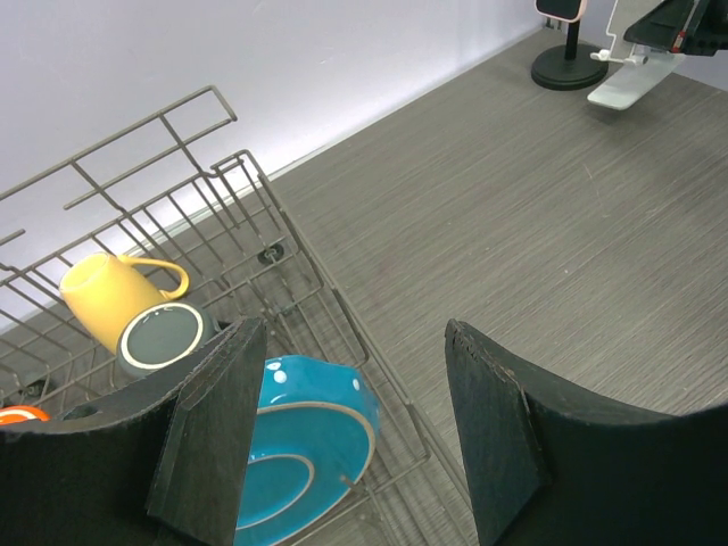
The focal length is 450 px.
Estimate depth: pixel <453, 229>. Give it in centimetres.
56.1cm
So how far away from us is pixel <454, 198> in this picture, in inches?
23.3in
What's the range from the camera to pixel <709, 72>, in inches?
24.7in
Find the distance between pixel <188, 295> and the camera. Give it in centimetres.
55.4cm
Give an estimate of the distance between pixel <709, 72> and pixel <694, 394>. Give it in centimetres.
50.2cm
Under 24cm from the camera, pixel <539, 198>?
no
